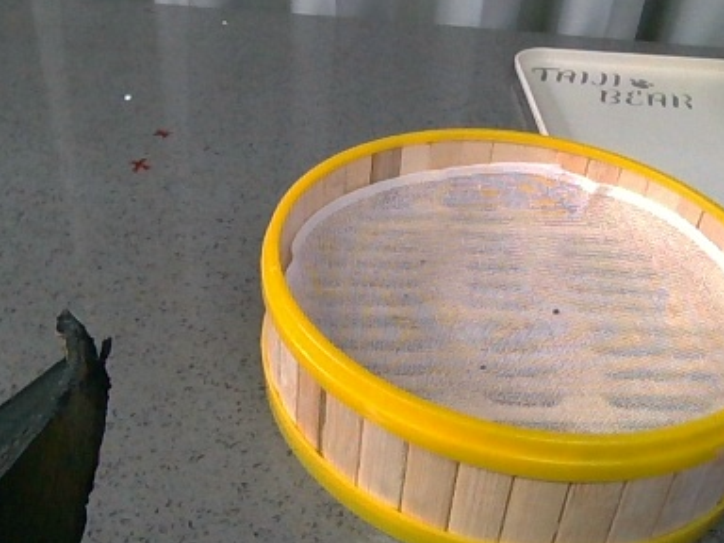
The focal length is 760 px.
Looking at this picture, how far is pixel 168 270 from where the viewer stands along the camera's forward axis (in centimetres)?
40.1

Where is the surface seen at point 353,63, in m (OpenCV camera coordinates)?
(-0.008, -0.185, 0.655)

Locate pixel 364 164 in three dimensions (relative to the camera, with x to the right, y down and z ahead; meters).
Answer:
(0.001, -0.056, 0.388)

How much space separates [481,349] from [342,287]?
0.227 ft

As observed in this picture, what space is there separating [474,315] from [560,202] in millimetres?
104

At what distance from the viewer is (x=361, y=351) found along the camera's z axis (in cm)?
31.8

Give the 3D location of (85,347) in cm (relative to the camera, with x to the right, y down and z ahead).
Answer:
(-3.5, 1.0, 9.5)

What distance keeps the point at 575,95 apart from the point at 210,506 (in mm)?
479

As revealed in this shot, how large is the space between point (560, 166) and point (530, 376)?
0.465 ft

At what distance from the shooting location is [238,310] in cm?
37.9

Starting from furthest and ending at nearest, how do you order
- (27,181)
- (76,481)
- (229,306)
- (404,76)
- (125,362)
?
(404,76), (27,181), (229,306), (125,362), (76,481)

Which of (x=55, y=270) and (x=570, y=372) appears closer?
(x=570, y=372)

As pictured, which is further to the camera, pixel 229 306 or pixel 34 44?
pixel 34 44

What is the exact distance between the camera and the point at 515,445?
0.788 feet

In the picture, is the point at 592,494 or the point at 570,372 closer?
the point at 592,494

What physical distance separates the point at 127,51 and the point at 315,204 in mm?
378

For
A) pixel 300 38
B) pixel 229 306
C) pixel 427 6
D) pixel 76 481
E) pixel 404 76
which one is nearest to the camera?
pixel 76 481

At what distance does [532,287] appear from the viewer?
0.360 metres

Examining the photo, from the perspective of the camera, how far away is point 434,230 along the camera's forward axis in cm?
39.1

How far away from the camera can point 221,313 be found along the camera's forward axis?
375 mm

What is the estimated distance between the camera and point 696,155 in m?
0.550

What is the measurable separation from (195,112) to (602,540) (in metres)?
0.418

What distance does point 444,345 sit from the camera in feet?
1.063
